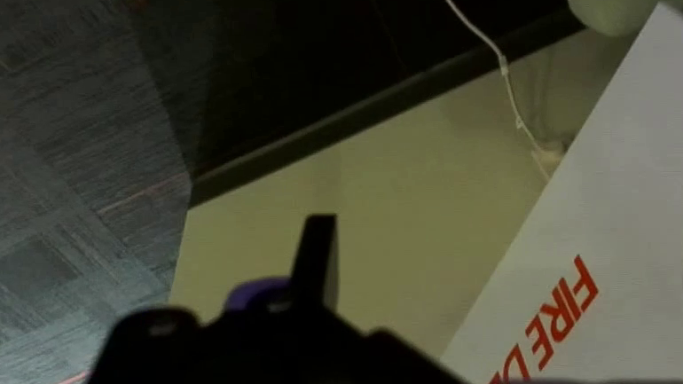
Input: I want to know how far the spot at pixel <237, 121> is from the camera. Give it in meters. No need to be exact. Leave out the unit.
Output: 1.6
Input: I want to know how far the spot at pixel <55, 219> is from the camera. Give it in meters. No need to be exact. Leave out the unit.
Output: 1.8
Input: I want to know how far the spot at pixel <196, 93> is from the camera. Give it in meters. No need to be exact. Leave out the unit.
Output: 1.6
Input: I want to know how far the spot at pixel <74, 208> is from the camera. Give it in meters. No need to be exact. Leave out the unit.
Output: 1.7
